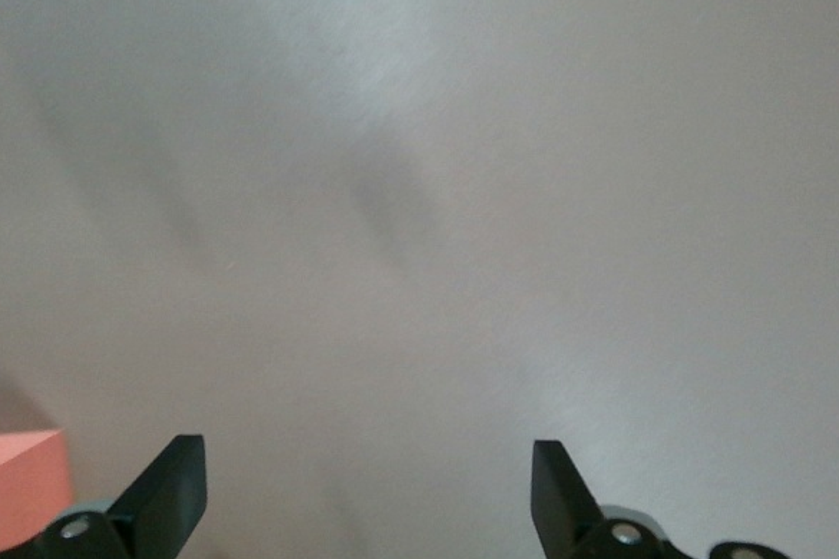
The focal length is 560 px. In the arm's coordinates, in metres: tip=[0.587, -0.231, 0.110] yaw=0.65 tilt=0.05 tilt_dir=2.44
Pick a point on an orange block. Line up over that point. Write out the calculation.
Orange block: pixel (6, 482)
Where the gripper would land: (387, 372)
Error right in the image ≈ -0.170 m
Error up in the image ≈ -0.038 m
Image right, in the arm's axes = (cos(yaw), sin(yaw)) = (cos(0.65), sin(0.65)) = (0.796, 0.605)
Image up, in the arm's axes = (-sin(yaw), cos(yaw)) = (-0.605, 0.796)
Move = error right × image right + error up × image up = -0.170 × (0.796, 0.605) + (-0.038) × (-0.605, 0.796) = (-0.112, -0.133) m
Goal = tip + move = (0.587, -0.231) + (-0.112, -0.133) = (0.475, -0.364) m
Length of the move = √((-0.112)² + (-0.133)²) = 0.174 m
Lined up before moving (within 0.02 m)? 0.174 ≥ 0.02, so no
